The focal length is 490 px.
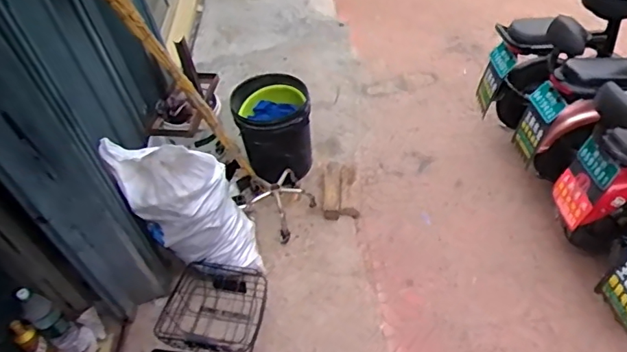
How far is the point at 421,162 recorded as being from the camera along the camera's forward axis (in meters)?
2.451

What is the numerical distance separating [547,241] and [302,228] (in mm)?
1012

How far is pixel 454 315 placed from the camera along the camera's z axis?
183.4cm

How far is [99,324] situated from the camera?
1.875 m

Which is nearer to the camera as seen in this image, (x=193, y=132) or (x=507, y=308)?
(x=507, y=308)

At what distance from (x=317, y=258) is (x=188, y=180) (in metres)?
0.719

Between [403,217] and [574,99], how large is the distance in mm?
836

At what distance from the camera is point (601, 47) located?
2.228 m

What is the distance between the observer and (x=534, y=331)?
1792 mm

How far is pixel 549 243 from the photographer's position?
199.7 centimetres

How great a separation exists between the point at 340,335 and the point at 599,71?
1348mm

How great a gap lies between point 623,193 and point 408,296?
82.9 cm

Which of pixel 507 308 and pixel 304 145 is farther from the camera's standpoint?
pixel 304 145

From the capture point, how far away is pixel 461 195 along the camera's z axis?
2.285m

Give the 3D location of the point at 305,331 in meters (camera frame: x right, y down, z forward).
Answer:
(-0.030, 0.587, 1.865)

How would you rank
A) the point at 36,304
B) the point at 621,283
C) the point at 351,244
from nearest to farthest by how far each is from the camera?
the point at 621,283
the point at 36,304
the point at 351,244

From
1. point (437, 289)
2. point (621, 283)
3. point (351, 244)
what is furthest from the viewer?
point (351, 244)

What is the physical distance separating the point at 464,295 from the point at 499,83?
3.215 feet

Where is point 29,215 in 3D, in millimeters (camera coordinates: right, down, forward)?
(-818, 114, 1419)

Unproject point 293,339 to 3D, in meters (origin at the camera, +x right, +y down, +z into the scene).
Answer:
(-0.074, 0.598, 1.804)

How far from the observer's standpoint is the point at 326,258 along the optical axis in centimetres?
208.8

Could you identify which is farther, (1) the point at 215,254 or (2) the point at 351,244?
(2) the point at 351,244

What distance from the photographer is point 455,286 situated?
191.3 centimetres
